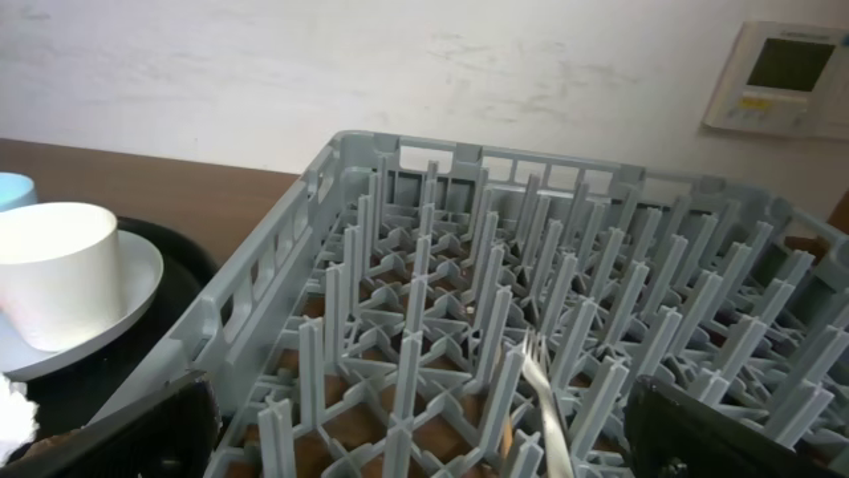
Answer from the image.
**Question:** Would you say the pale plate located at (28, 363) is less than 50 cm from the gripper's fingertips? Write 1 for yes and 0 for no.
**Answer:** 1

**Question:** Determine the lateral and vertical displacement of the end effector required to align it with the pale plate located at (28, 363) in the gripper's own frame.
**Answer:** left 25.4 cm, then down 11.7 cm

